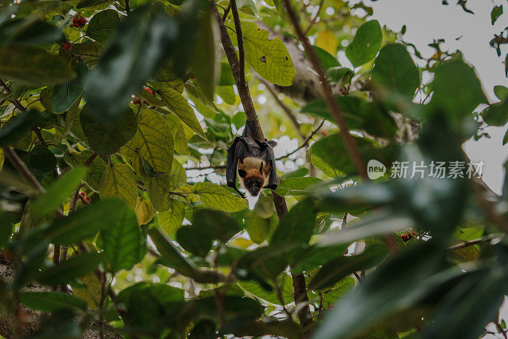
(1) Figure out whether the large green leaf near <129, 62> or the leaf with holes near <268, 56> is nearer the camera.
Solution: The large green leaf is nearer.
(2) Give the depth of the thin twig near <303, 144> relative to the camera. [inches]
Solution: It's about 58.3 in away.
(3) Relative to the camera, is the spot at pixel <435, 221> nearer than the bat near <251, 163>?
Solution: Yes
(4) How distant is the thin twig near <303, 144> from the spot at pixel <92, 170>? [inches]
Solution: roughly 24.1 in
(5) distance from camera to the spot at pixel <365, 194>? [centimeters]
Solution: 58.1 cm, roughly.
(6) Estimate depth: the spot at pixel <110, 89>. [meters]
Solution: Looks like 0.577 m.
